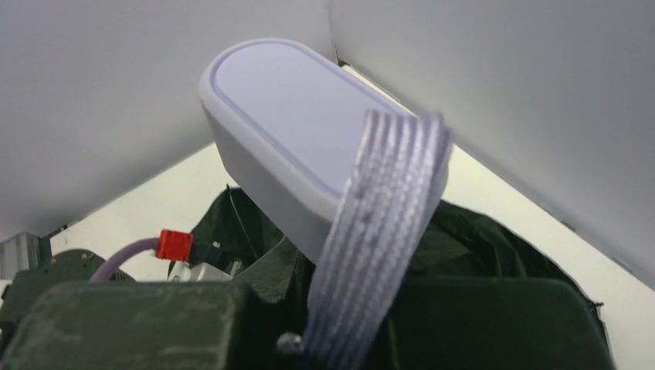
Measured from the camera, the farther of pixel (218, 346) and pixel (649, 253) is pixel (649, 253).
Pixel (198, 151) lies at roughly 0.697 m from the camera.
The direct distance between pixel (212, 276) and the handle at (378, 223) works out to 0.182 m.
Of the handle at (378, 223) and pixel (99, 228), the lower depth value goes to the handle at (378, 223).
